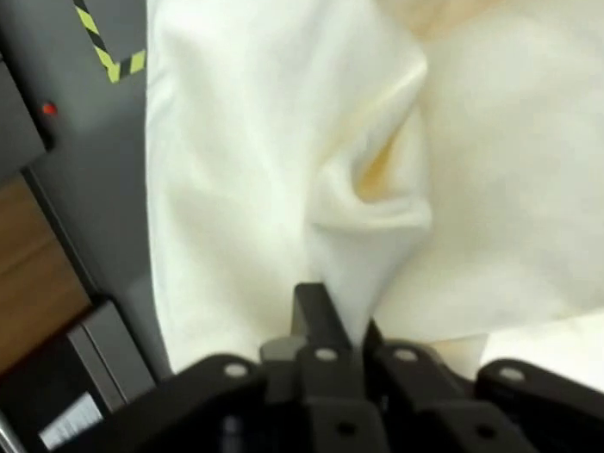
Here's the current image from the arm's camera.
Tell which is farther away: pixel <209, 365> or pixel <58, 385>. pixel <58, 385>
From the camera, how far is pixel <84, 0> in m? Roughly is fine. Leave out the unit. 2.1
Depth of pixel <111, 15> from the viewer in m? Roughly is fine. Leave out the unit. 2.1
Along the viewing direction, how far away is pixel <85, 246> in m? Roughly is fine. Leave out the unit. 2.9
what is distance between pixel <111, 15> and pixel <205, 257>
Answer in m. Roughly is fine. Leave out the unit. 2.2
